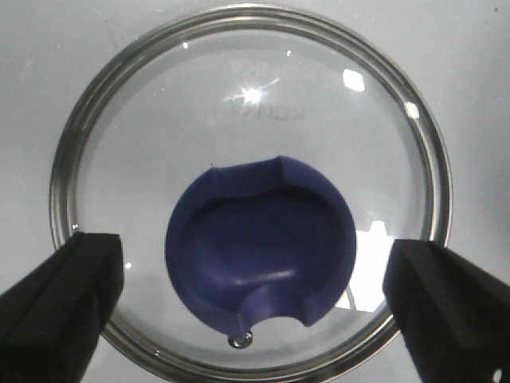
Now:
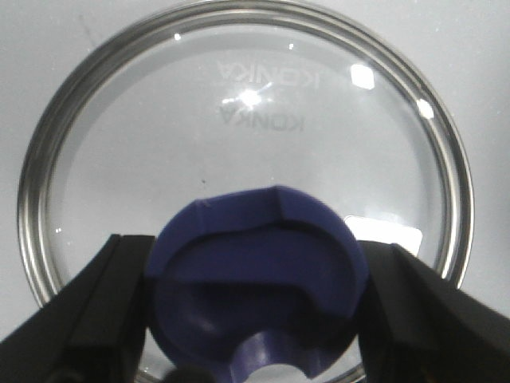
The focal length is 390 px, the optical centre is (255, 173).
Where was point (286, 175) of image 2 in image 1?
hidden
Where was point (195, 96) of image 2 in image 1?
[207, 90]
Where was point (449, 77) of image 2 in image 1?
[428, 75]
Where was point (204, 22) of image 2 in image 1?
[216, 26]
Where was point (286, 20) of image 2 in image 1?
[286, 24]
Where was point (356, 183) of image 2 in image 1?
[349, 168]
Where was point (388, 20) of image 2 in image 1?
[374, 25]
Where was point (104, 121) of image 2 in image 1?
[127, 112]
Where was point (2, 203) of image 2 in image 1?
[32, 186]
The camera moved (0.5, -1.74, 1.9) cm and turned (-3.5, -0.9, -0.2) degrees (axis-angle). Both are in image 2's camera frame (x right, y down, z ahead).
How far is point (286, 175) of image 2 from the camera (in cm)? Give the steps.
In image 1: hidden, so can't triangulate
Depth by eye ~ 16.0 cm
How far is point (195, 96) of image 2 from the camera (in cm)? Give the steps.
In image 1: (207, 90)
Lens distortion: small
With the camera's turn undone = (207, 90) rotated by (3.5, 0.9, 0.2) degrees = (213, 65)
Parallax in y = 65 - 96 = -31 px
Pixels from centre = 65 - 173 = -108 px
Depth = (focal length * move down - pixels from centre * move ahead) / parallax = (390 * (-1.74) - (-108) * 1.9) / (-31) = (-678.6 - (-205.2)) / (-31) = -473.4 / (-31) = 15.3 cm
